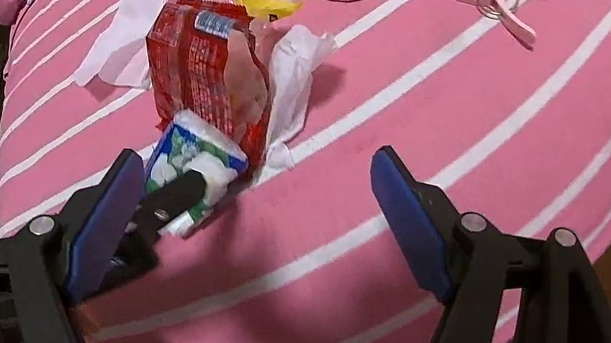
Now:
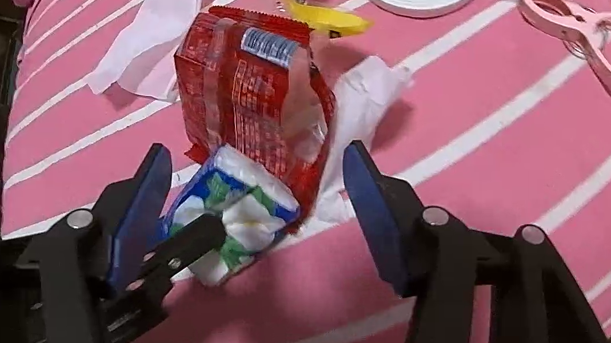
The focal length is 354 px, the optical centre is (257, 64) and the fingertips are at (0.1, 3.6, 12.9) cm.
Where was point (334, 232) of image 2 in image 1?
[282, 177]
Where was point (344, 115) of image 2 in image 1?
[280, 76]
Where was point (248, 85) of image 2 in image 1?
[200, 56]
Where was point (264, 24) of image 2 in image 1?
[215, 9]
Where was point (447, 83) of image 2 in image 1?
[371, 49]
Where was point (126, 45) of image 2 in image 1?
[104, 45]
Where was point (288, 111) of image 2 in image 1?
[237, 79]
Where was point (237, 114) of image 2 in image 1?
[193, 82]
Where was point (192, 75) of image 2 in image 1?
[159, 53]
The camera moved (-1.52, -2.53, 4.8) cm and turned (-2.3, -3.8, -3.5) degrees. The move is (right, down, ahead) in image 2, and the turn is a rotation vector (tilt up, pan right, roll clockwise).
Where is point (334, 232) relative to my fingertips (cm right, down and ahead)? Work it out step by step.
Same point in image 1: (282, 177)
Lens distortion: too large to triangulate
Depth by eye: about 17.2 cm
Right of the camera: about 4.2 cm
Down from the camera: about 9.1 cm
Offset = (right, down, depth) - fingertips = (4.2, 9.1, 17.2) - (0.1, 3.6, 12.9) = (4.1, 5.5, 4.3) cm
Between the fingers? no
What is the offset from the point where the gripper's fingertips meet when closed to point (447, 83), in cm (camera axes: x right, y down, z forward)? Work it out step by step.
Same point in image 1: (371, 49)
Lens distortion: too large to triangulate
Depth by eye: about 18.8 cm
Right of the camera: about 11.3 cm
Down from the camera: about 1.1 cm
Offset = (right, down, depth) - fingertips = (11.3, 1.1, 18.8) - (0.1, 3.6, 12.9) = (11.2, -2.5, 5.9) cm
Between the fingers? no
